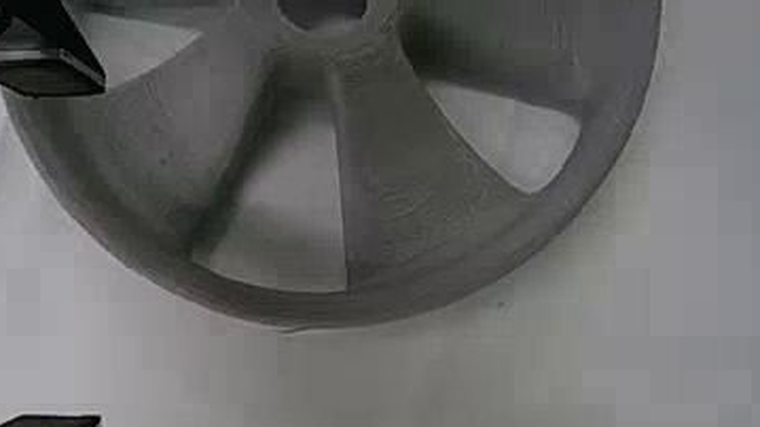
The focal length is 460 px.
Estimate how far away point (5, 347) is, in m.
0.24
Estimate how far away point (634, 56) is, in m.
0.19
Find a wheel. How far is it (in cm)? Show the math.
Pixel: (136, 149)
Edge pixels: (37, 162), (612, 162)
Span in pixels = 612 - 37 = 575 px
True span: about 24.3 cm
Depth = focal length * true span / span in pixels = 460 * 24.3 / 575 = 19.4 cm
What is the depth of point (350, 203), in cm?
21.5
